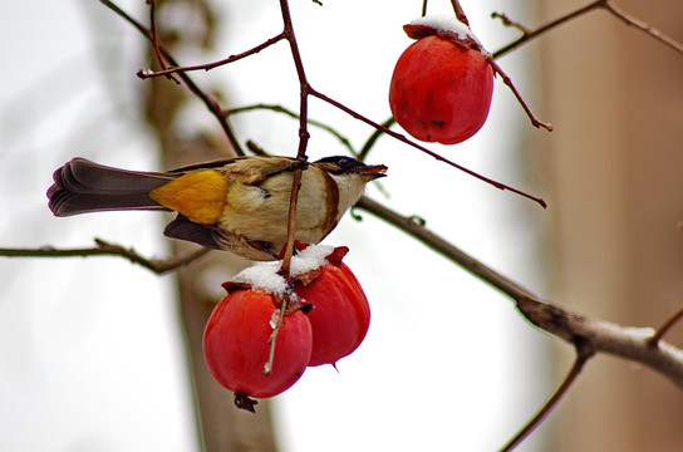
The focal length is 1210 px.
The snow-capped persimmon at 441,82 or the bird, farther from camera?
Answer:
bird
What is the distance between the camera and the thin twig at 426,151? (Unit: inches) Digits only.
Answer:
24.7
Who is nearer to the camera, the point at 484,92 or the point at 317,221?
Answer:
point at 484,92
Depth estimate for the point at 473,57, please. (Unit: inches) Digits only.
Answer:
26.4
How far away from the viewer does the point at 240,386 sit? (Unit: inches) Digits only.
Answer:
25.0
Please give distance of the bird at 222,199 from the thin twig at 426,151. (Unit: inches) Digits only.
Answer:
9.5
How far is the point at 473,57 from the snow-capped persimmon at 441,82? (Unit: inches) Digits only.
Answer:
1.0
